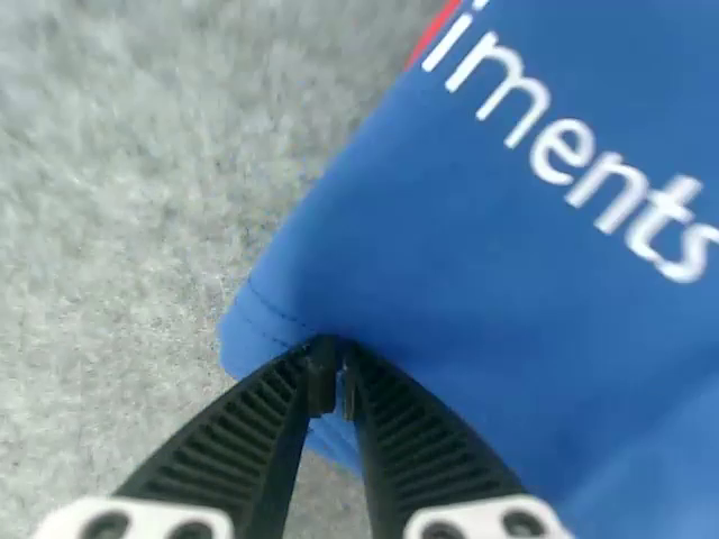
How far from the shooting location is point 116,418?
0.687 ft

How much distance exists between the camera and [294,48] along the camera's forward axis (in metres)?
0.169

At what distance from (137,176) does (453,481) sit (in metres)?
0.152

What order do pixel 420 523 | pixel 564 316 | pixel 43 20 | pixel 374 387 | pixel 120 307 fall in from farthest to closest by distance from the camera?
1. pixel 120 307
2. pixel 43 20
3. pixel 564 316
4. pixel 374 387
5. pixel 420 523

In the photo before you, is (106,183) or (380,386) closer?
(380,386)

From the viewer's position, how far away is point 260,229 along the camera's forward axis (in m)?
0.186

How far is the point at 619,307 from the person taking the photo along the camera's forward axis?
0.434 ft

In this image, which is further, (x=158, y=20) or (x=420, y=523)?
(x=158, y=20)

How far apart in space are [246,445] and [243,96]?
12.4cm

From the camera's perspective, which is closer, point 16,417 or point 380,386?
point 380,386

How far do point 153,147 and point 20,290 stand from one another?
7.8cm

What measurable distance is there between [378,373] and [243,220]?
94 millimetres

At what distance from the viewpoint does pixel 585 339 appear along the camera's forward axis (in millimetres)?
133

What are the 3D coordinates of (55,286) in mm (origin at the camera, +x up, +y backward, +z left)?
(-6, -192, 119)

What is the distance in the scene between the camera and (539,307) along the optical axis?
0.133 m

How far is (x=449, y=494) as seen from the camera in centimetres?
8.2

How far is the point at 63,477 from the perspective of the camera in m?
0.218

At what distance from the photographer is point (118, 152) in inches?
7.00

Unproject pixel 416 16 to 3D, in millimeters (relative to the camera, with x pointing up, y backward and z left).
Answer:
(83, -167, -15)

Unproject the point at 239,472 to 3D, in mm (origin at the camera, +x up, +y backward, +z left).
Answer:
(-34, -86, 22)

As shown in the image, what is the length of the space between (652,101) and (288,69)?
0.110m

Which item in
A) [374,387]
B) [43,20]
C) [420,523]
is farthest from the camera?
[43,20]

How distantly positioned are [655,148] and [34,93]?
19.4 cm
